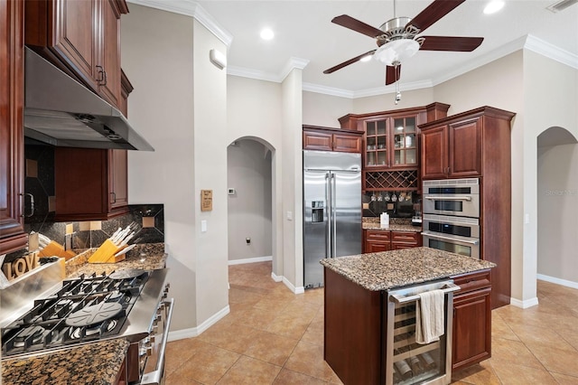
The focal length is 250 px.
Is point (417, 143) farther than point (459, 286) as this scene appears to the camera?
Yes

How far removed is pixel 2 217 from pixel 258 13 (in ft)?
9.47

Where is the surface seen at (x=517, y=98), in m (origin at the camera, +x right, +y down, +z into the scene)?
(2.96, -1.21, 3.27)

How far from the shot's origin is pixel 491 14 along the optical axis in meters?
2.77

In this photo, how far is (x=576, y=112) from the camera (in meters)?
3.64

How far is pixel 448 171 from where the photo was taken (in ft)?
11.6

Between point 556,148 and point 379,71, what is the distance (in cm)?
300

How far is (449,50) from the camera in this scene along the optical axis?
7.20 ft

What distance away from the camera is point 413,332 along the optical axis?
1.75m

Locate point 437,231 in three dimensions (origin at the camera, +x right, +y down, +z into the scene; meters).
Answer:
(2.15, 0.57, 3.66)

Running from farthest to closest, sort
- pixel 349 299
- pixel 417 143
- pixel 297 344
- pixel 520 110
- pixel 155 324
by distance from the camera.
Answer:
pixel 417 143 > pixel 520 110 > pixel 297 344 > pixel 349 299 > pixel 155 324

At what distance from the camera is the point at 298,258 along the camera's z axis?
3727mm

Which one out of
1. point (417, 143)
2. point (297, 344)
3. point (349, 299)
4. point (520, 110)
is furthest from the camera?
point (417, 143)

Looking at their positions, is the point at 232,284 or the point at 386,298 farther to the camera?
the point at 232,284

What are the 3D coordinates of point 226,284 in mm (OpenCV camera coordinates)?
(-765, 1117, 3074)

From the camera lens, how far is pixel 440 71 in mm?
4109

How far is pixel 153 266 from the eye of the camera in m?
2.04

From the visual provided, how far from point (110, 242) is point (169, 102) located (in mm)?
1435

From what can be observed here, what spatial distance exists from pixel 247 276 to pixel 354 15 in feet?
13.4

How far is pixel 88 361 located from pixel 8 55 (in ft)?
3.47

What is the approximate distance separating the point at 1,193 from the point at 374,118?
4545 mm

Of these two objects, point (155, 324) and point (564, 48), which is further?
point (564, 48)

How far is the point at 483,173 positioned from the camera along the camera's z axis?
3111mm
